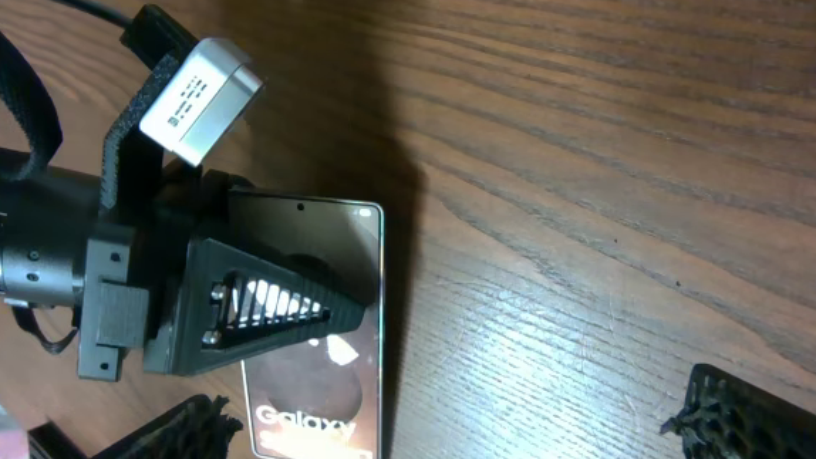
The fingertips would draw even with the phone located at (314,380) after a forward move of 4.7 in.
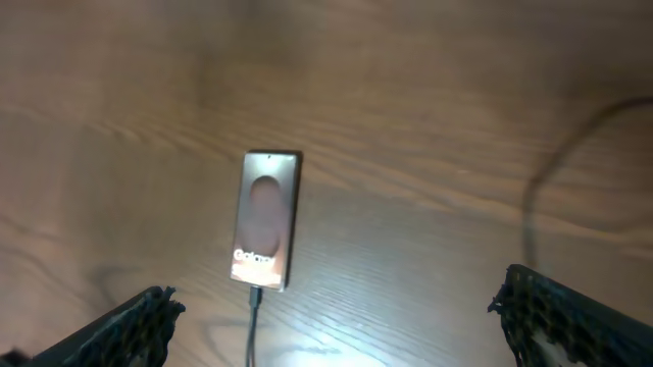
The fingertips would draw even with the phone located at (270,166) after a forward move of 12.1 in.
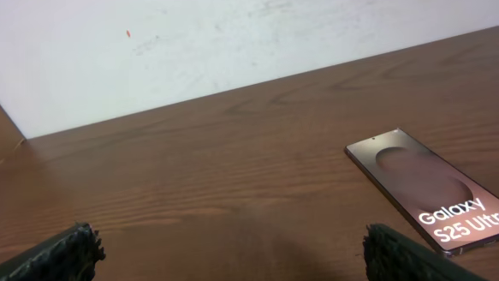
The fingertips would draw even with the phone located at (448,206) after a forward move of 5.4 in.
